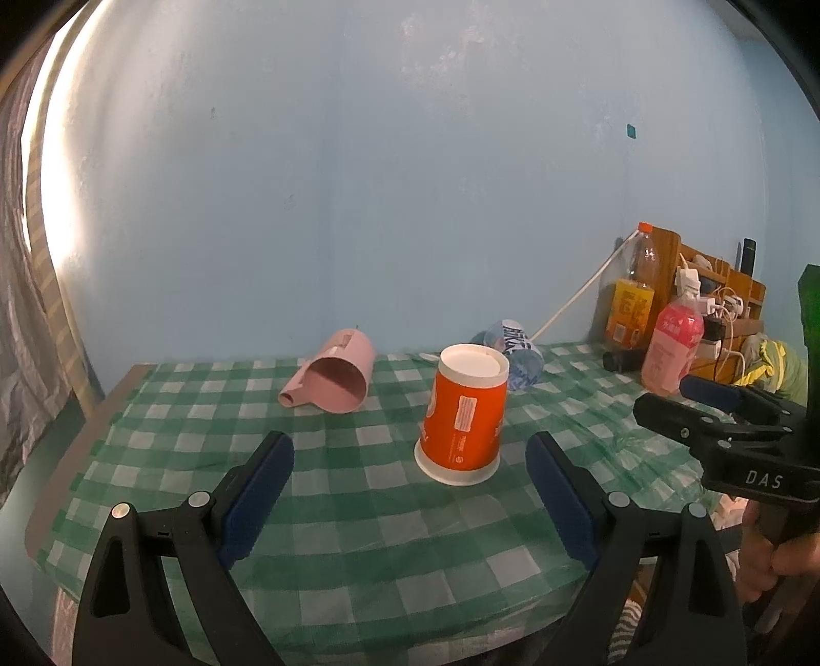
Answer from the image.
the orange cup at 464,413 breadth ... 2.6 in
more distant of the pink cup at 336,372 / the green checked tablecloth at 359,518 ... the pink cup
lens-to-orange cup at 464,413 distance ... 9.7 in
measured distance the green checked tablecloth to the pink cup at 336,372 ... 8.0 in
